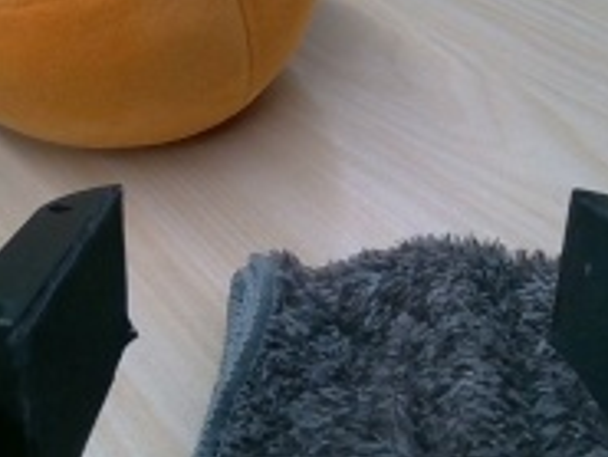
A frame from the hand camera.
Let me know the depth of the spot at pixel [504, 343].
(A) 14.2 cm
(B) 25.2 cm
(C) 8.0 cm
(A) 14.2 cm
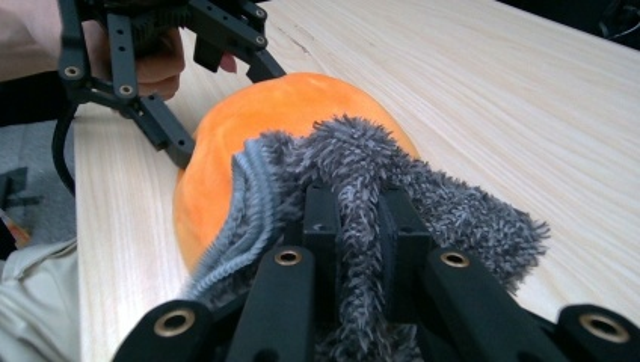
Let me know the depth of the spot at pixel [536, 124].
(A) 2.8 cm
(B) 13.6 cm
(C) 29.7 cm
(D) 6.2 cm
(C) 29.7 cm
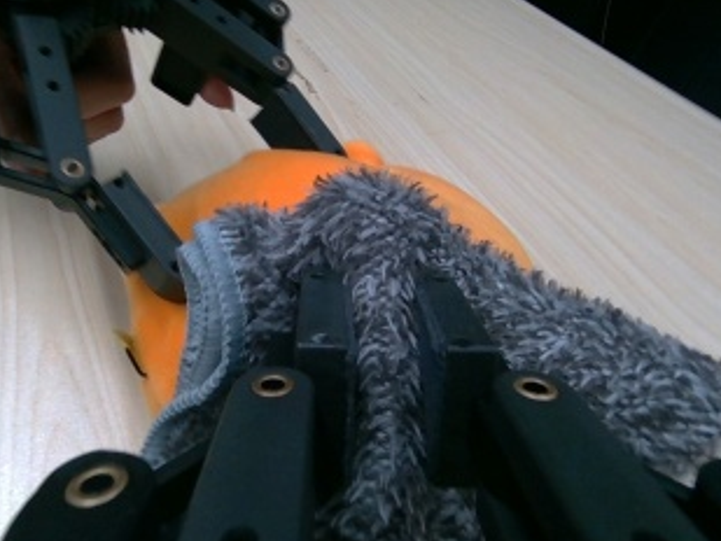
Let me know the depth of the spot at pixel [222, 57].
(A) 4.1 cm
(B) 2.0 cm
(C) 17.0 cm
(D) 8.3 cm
(C) 17.0 cm
